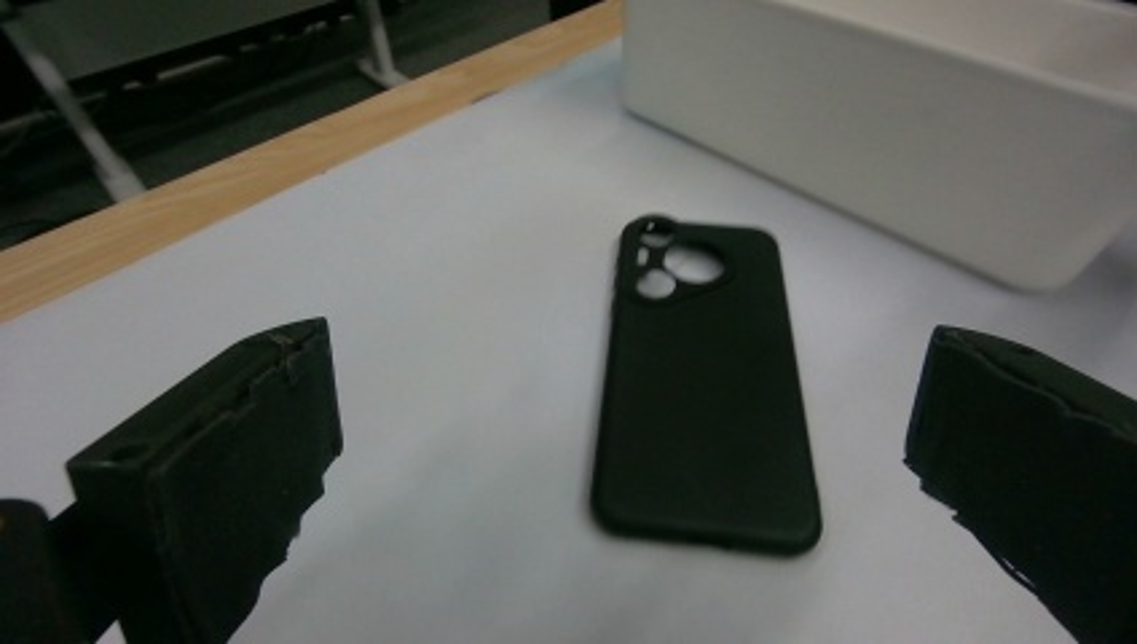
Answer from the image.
Measured from the camera, the black phone case is 206 mm away.
To fit around the black phone case, the fingers should spread 75 mm.
